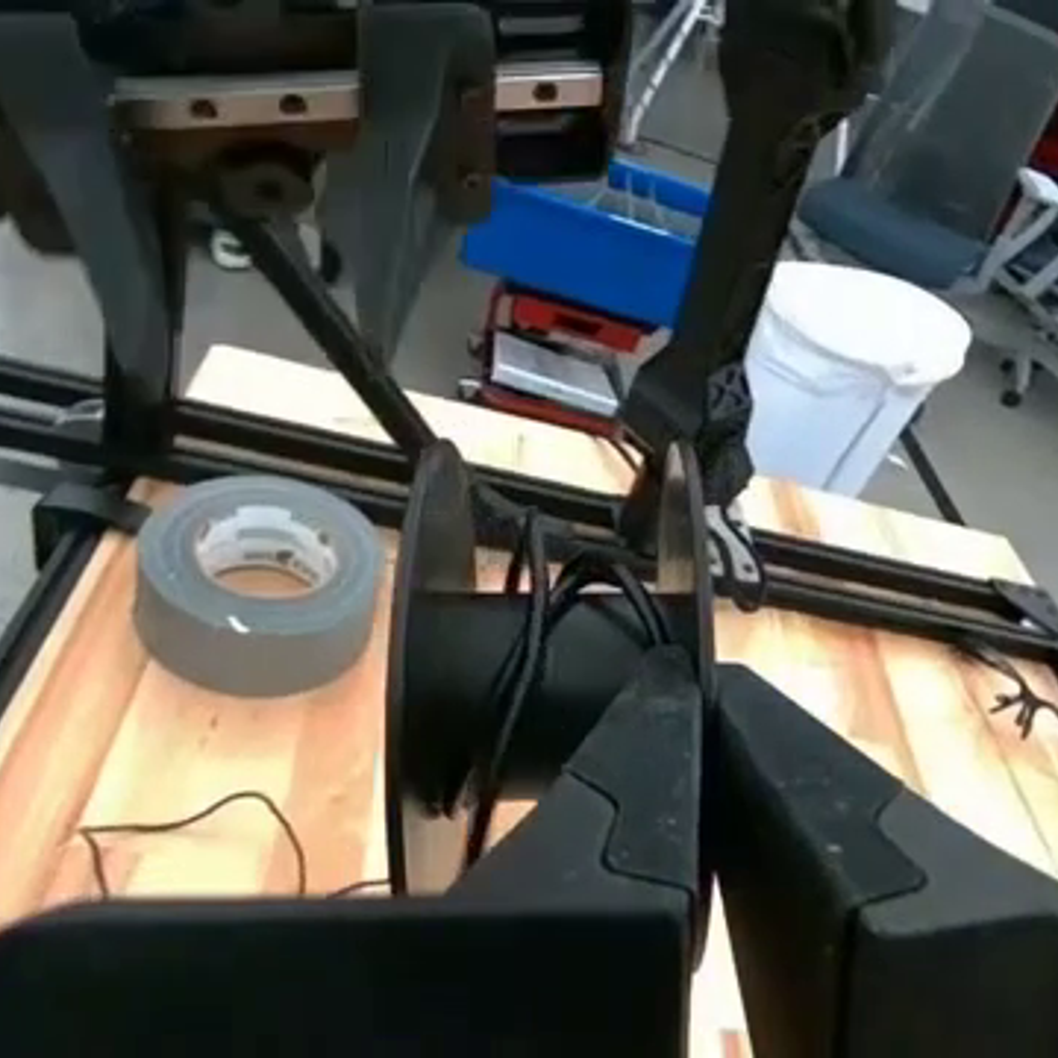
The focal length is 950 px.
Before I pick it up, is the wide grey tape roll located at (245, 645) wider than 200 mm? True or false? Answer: False.
